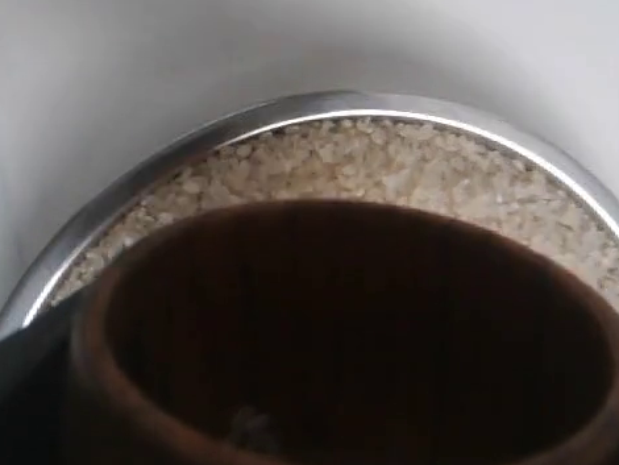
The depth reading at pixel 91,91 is 21 cm.
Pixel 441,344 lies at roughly 12 cm from the camera.
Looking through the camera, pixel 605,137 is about 24 cm away.
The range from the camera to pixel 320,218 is 12 cm.
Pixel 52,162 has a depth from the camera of 21 cm.
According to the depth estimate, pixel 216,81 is 21 cm from the camera.
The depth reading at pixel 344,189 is 20 cm.
